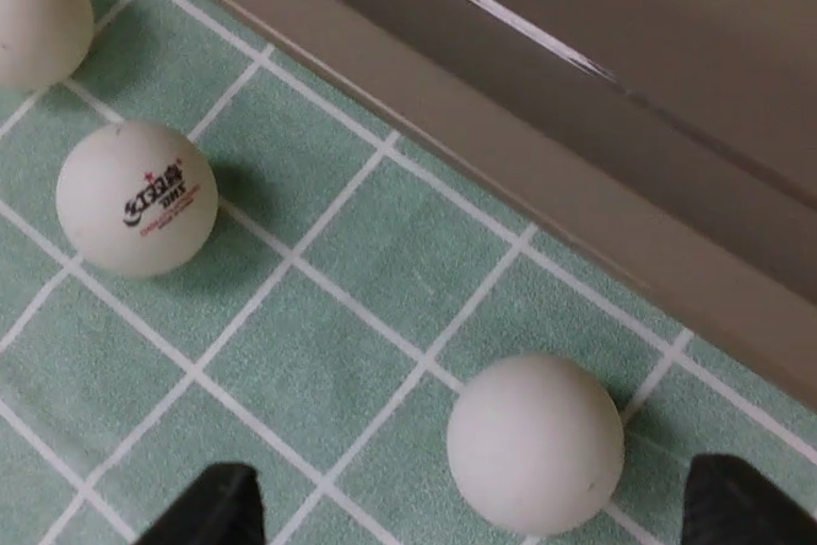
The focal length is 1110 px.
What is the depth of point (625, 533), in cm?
26.1
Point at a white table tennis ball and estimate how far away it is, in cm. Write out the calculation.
Location: (535, 435)
Edges: (534, 355), (534, 534)
Size in pixels = 534 - 355 = 179 px
Physical size ≈ 3.9 cm
Distance = focal length × physical size / size in pixels = 1110 × 3.9 / 179 = 24.2 cm
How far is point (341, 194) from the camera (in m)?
0.302
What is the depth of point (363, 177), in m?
0.303
